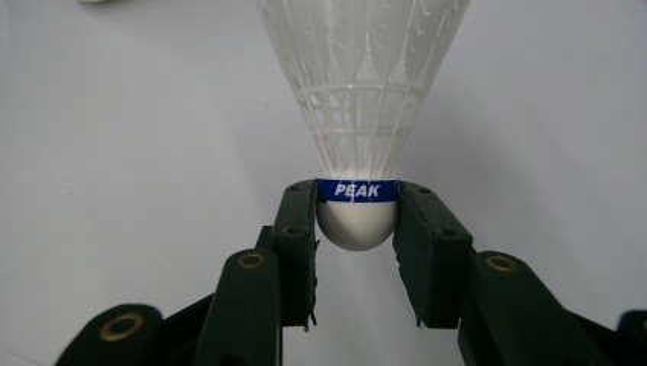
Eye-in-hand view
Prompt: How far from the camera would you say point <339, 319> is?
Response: 0.163 meters.

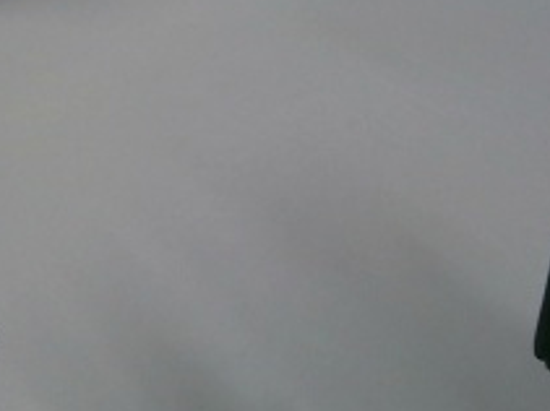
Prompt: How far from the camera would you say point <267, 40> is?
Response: 0.263 meters.

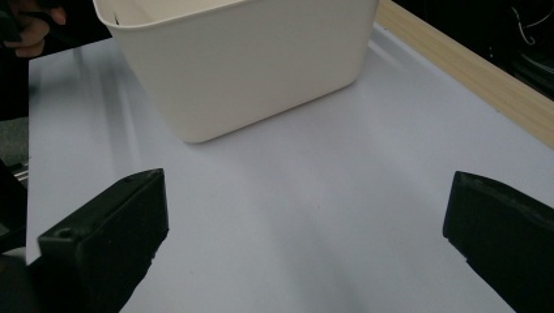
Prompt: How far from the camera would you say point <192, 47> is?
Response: 0.220 meters.

